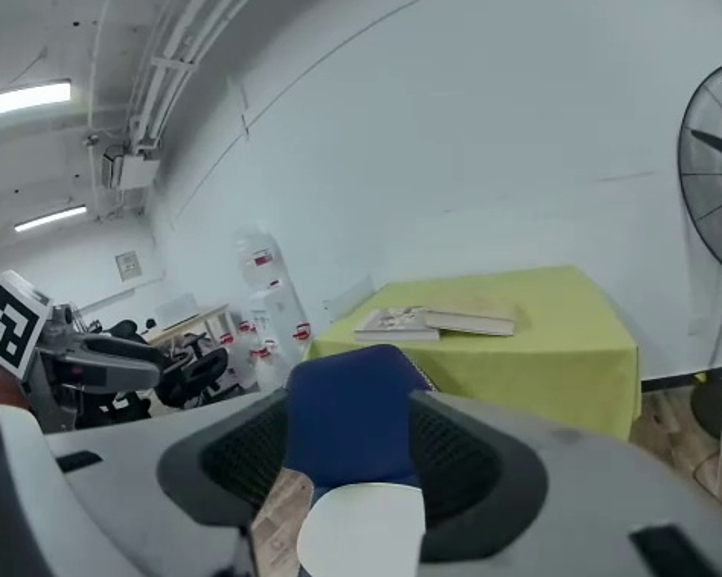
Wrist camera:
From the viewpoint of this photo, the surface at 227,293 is 263.4 cm away.
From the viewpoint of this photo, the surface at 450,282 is 108.2 cm away.
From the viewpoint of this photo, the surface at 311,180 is 140.5 cm away.
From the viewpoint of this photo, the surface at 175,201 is 277.4 cm away.
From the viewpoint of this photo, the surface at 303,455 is 53.3 cm away.
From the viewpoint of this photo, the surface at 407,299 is 100.8 cm away.
